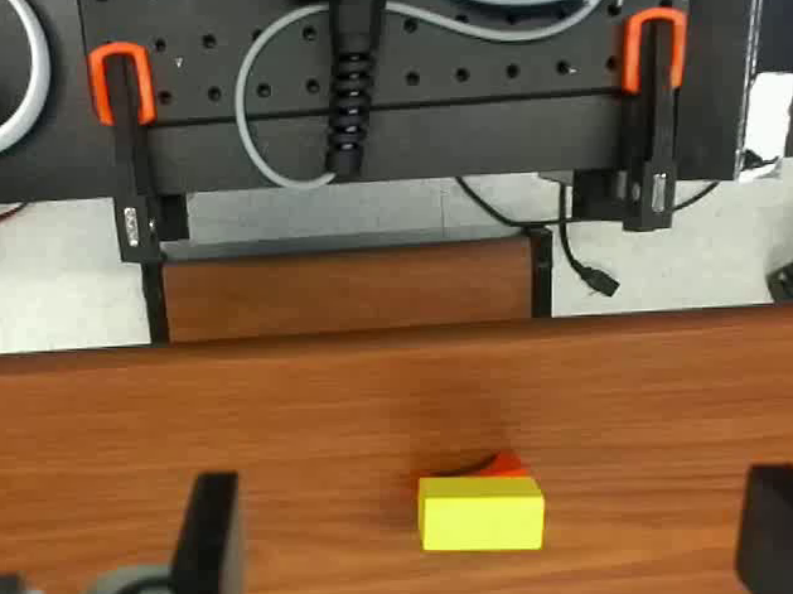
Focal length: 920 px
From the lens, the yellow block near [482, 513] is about 0.47 m away.
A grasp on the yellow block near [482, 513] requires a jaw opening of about 0.04 m.
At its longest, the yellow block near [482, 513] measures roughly 0.06 m.
